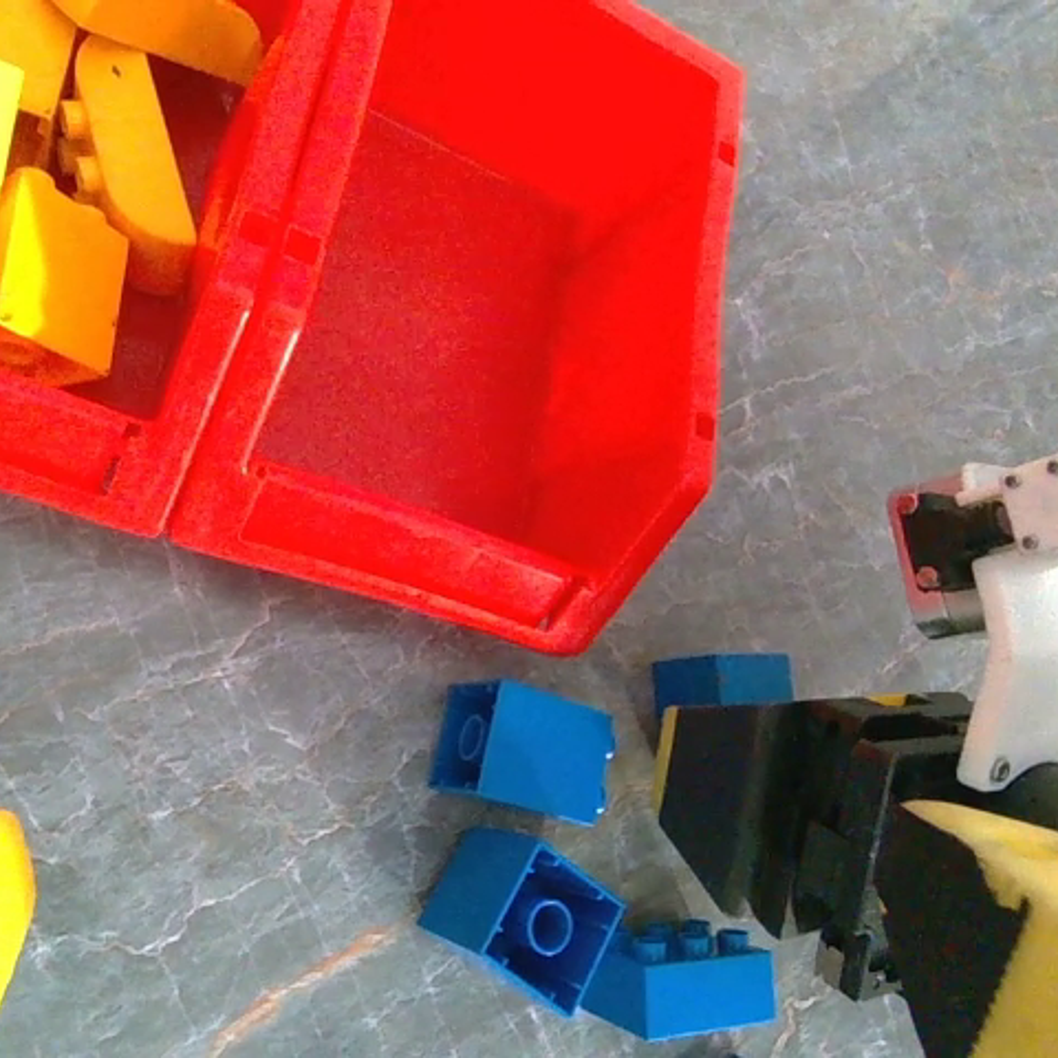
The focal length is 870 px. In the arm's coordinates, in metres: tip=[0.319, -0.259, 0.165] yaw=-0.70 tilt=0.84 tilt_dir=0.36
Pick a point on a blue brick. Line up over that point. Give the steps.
Blue brick: at (724, 679)
Where the gripper would land: (173, 796)
Gap right in the image ≈ 0.159 m
Gap up in the image ≈ 0.032 m
Image right, in the arm's axes = (cos(yaw), sin(yaw)) = (cos(-0.70), sin(-0.70)) = (0.765, -0.644)
Image up, in the arm's axes = (-sin(yaw), cos(yaw)) = (0.644, 0.765)
Move = gap right × image right + gap up × image up = 0.159 × (0.765, -0.644) + 0.032 × (0.644, 0.765) = (0.142, -0.078) m
Goal = tip + move = (0.319, -0.259) + (0.142, -0.078) = (0.461, -0.337) m
Length of the move = √(0.142² + (-0.078)²) = 0.162 m
Already lined up (within 0.02 m)? 0.162 ≥ 0.02, so no
